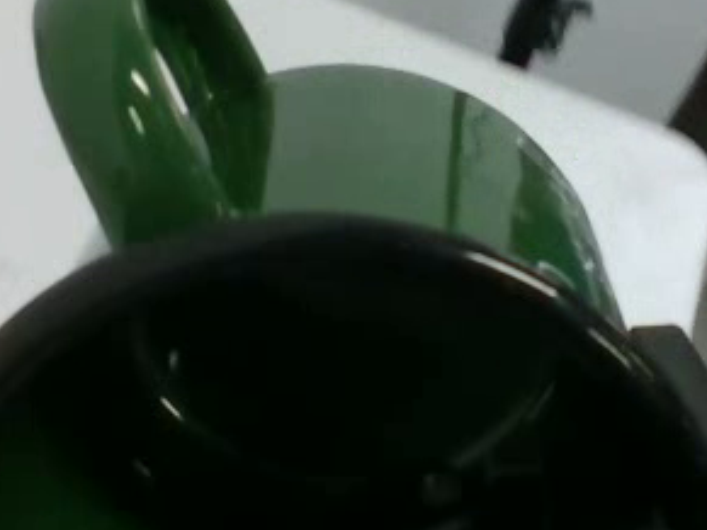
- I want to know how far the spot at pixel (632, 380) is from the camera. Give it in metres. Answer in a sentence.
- Measured from the camera, the spot at pixel (632, 380) is 0.148 metres away.
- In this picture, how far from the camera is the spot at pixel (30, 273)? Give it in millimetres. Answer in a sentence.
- The spot at pixel (30, 273) lies at roughly 556 millimetres from the camera.
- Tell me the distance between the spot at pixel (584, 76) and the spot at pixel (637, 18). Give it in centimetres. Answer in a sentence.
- Between the spot at pixel (584, 76) and the spot at pixel (637, 18), the distance is 7.4 centimetres.
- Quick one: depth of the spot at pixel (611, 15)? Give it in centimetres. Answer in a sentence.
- The distance between the lens and the spot at pixel (611, 15) is 113.6 centimetres.
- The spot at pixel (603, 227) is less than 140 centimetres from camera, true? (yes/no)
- yes
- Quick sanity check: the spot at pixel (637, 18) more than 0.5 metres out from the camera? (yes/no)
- yes
